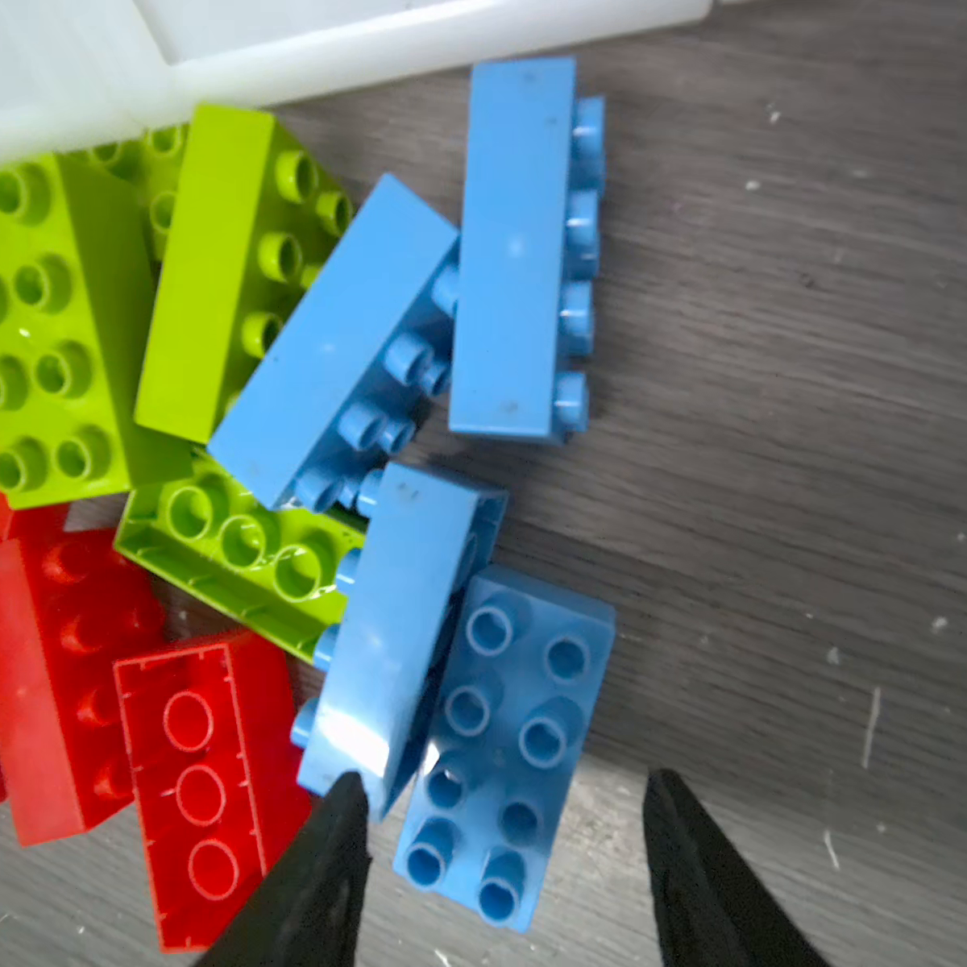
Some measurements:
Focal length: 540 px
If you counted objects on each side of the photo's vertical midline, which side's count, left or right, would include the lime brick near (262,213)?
Left.
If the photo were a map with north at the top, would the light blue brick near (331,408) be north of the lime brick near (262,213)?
No.
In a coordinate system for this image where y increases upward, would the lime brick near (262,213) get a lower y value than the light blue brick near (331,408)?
No.
